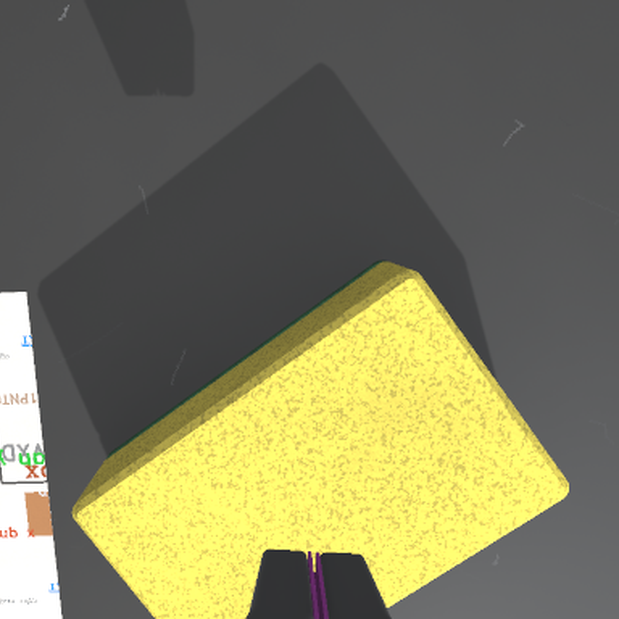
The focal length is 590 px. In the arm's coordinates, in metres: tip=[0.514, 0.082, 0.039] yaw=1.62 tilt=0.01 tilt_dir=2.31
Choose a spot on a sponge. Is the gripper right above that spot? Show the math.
Sponge: pixel (323, 458)
Going straight down, the gripper lands at: (301, 501)
Gap right in the image ~ 0.005 m
Gap up in the image ~ 0.012 m
Image right, in the arm's axes = (cos(yaw), sin(yaw)) = (cos(1.62), sin(1.62)) = (-0.049, 0.999)
Image up, in the arm's axes = (-sin(yaw), cos(yaw)) = (-0.999, -0.049)
Move = gap right * image right + gap up * image up = 0.005 * (-0.049, 0.999) + 0.012 * (-0.999, -0.049) = (-0.012, 0.004) m
Goal = tip + move = (0.514, 0.082) + (-0.012, 0.004) = (0.502, 0.086) m
Distance to move = sqrt((-0.012)**2 + 0.004**2) = 0.013 m
Lined up (within 0.02 m)? 0.013 < 0.02, so yes
